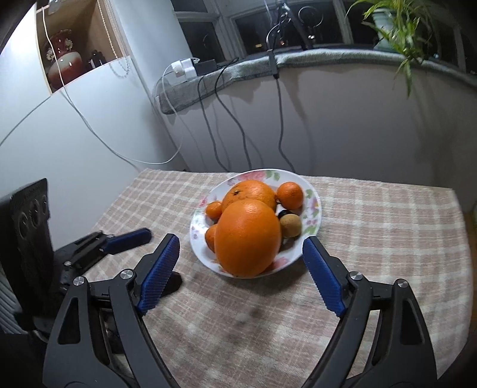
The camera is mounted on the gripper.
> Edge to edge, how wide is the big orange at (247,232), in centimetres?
6.1 cm
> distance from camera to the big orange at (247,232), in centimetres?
15.1 cm
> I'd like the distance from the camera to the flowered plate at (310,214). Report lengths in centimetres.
21.2 cm
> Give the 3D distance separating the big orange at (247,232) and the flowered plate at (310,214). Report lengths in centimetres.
10.1 cm
